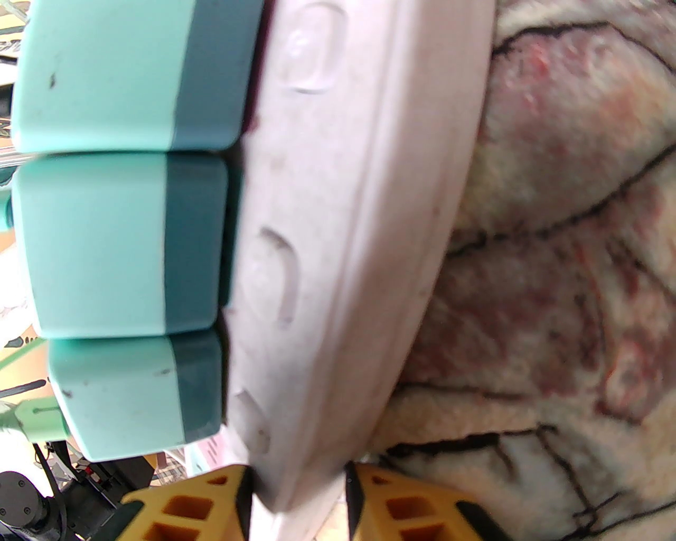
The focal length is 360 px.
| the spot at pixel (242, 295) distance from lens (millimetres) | 77 |
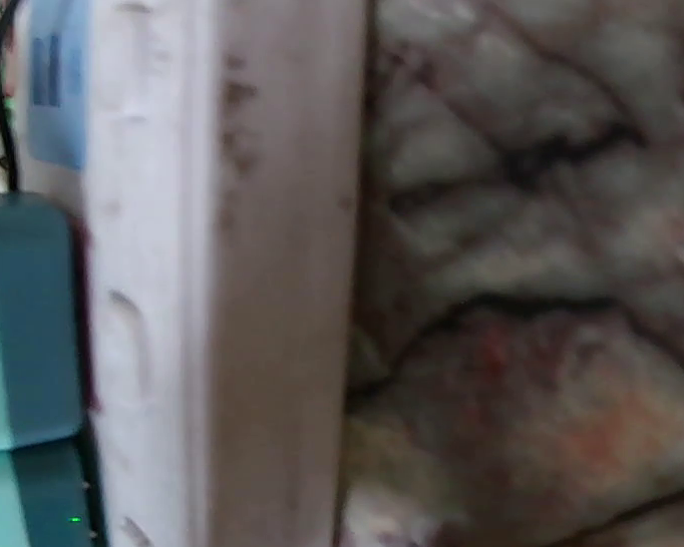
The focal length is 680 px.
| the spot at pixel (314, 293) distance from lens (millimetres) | 91 |
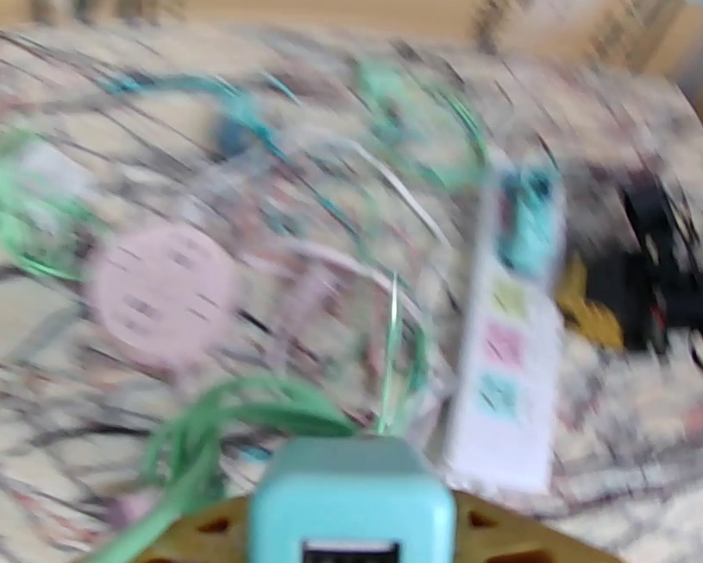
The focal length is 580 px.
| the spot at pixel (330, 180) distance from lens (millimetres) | 492 |
